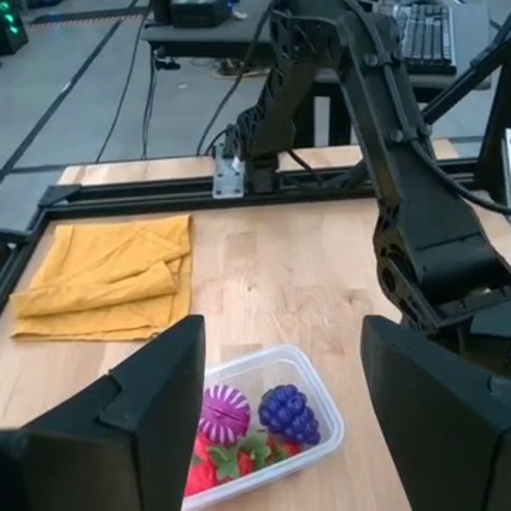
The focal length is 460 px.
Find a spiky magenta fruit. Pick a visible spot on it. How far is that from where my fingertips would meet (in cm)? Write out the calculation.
Where the fingertips would meet: at (287, 340), depth: about 11.0 cm
Spiky magenta fruit: at (223, 423), depth: about 42.5 cm
Forward = object depth - fingertip depth = 42.5 - 11.0 = 31.5 cm
Right of the fingertips: about -3.0 cm
Down from the fingertips: about 13.2 cm
Total distance = sqrt(forward^2 + right^2 + down^2) = sqrt(31.5^2 + (-3.0)^2 + 13.2^2) = 34.3 cm
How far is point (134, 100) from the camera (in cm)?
346.9
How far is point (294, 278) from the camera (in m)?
0.626
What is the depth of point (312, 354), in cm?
53.1
